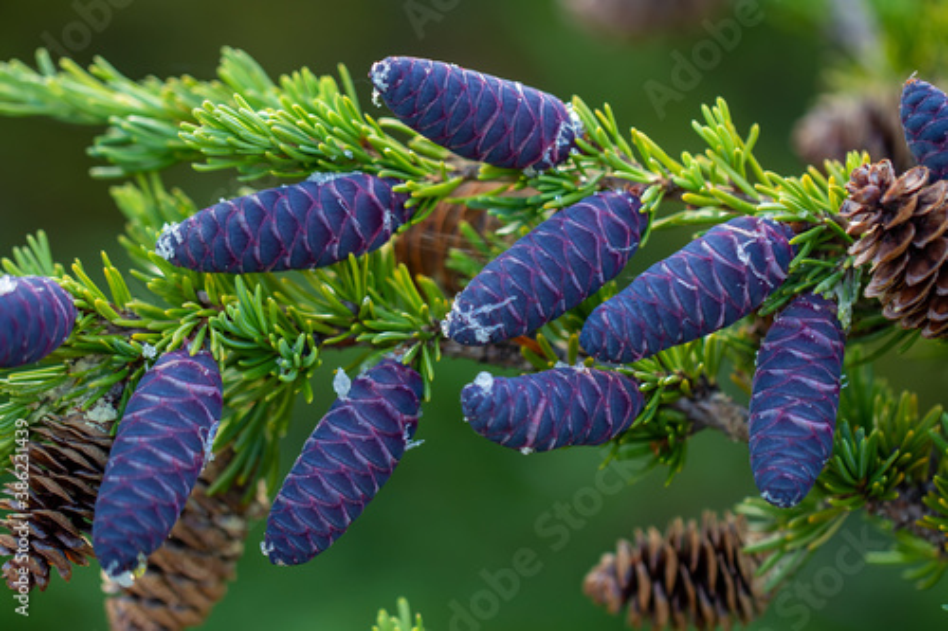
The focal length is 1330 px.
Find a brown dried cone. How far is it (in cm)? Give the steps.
Location: (852, 129)
Endpoints: (793, 129), (901, 127)
Apparent size = sqrt((901 - 793)**2 + (129 - 127)**2) = 108 px
Real size ~ 3.0 cm
Depth = focal length * real size / apparent size = 1330 * 3.0 / 108 = 36.9 cm
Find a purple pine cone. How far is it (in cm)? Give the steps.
Location: (289, 226)
Endpoints: (156, 251), (404, 203)
Apparent size = sqrt((404 - 156)**2 + (251 - 203)**2) = 253 px
Real size ~ 4.7 cm
Depth = focal length * real size / apparent size = 1330 * 4.7 / 253 = 24.7 cm
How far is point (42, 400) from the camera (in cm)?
25.8
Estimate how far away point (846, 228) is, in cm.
25.0
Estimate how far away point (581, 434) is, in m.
0.24
